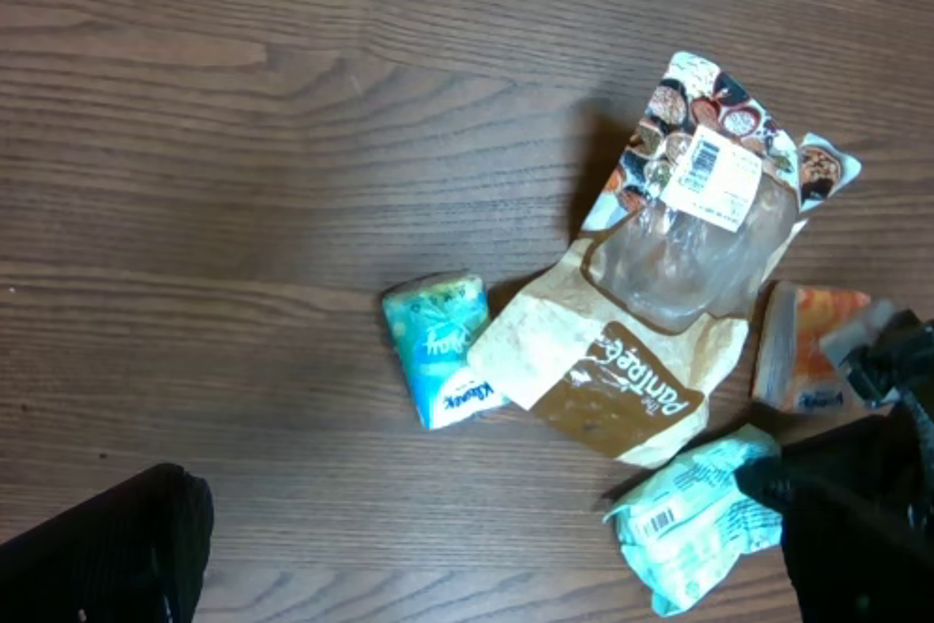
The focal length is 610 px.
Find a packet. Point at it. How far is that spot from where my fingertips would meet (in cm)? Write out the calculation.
Where the fingertips would meet: at (486, 503), depth ≈ 9.5 cm
Packet: at (608, 349), depth ≈ 30.7 cm
Ahead = object depth − fingertip depth = 30.7 − 9.5 = 21.2 cm
Right of the fingertips ≈ 5.9 cm
Down from the fingertips ≈ -0.2 cm
Straight-line distance = √(ahead² + right² + down²) = √(21.2² + 5.9² + (-0.2)²) = 22.0 cm
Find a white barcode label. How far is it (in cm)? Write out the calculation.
Pixel: (717, 173)
Edges: (698, 216), (734, 143)
Size in pixels = √((734 − 698)² + (216 − 143)²) = 81 px
Real size ≈ 3.8 cm
Distance from the camera = focal length × real size ÷ size in pixels = 610 × 3.8 ÷ 81 = 28.6 cm
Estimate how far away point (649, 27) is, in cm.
34.7
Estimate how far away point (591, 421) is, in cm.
31.8
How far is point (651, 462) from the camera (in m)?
0.361
